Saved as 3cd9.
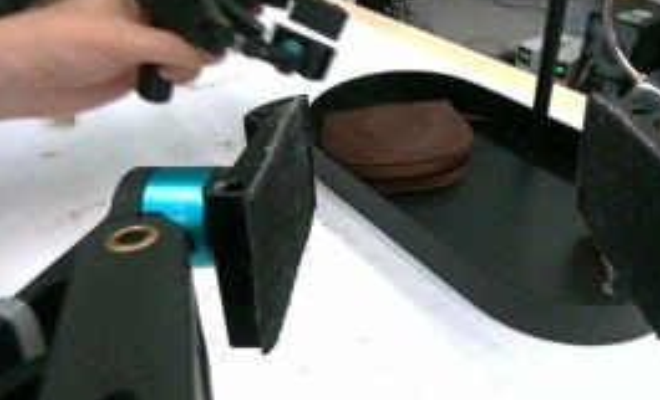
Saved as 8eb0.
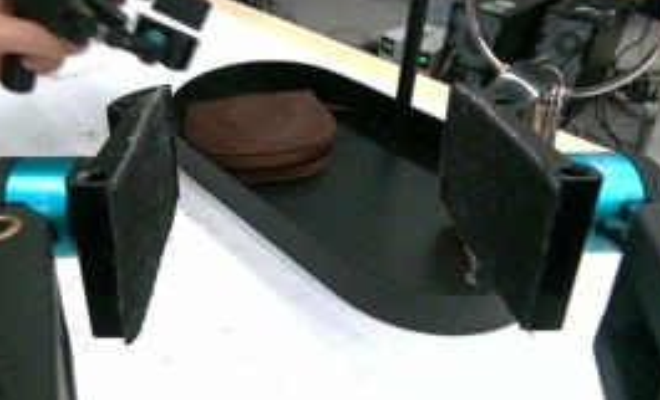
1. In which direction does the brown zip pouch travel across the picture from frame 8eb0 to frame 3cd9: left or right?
Right
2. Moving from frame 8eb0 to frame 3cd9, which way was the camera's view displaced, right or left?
Left
